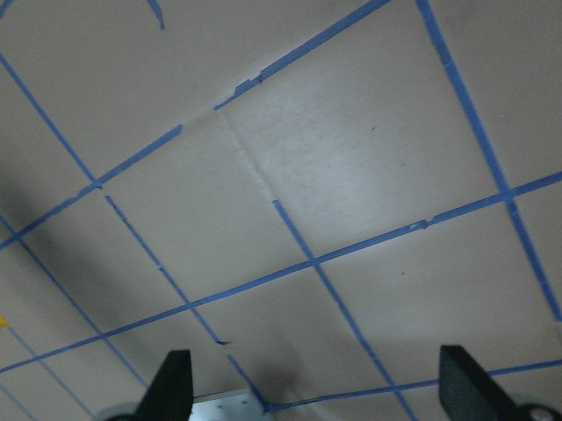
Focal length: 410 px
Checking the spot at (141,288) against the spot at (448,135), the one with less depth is the spot at (448,135).
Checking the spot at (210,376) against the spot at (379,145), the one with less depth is the spot at (379,145).
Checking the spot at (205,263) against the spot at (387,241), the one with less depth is the spot at (387,241).
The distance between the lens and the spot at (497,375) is 21.9in.
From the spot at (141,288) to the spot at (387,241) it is 16.5in.
